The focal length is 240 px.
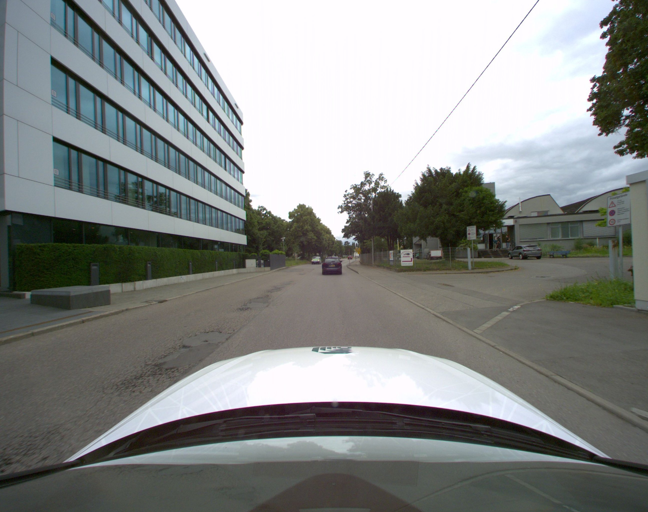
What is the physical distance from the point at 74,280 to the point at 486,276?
20.3 meters

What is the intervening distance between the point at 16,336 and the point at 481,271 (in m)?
19.8

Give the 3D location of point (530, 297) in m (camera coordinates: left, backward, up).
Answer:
(-6.30, -7.55, -1.32)

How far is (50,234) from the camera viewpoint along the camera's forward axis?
10605 mm

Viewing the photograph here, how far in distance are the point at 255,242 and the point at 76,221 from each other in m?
35.6

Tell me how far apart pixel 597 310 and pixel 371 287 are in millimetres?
7692

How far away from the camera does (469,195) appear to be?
18491 millimetres

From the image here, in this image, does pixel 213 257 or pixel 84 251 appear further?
pixel 213 257

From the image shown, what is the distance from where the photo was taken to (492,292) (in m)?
8.77

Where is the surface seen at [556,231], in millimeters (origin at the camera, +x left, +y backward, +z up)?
(-30687, -32628, 3059)

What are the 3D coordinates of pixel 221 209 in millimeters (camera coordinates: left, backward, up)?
(12148, -27408, 5048)

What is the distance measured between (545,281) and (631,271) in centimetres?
678

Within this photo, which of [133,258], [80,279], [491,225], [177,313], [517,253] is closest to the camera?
[177,313]

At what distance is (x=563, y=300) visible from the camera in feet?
21.8

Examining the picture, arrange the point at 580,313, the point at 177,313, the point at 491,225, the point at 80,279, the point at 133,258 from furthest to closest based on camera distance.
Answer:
the point at 491,225 → the point at 133,258 → the point at 80,279 → the point at 177,313 → the point at 580,313

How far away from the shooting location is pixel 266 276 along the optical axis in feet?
73.1

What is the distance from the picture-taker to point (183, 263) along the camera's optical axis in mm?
16495

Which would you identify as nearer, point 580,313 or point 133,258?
point 580,313

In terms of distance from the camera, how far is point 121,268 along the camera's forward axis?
1184 centimetres

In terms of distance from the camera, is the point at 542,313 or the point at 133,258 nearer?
the point at 542,313

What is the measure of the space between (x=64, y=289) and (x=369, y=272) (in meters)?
19.1

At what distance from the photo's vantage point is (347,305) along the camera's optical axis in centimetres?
761

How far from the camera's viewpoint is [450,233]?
1889 cm
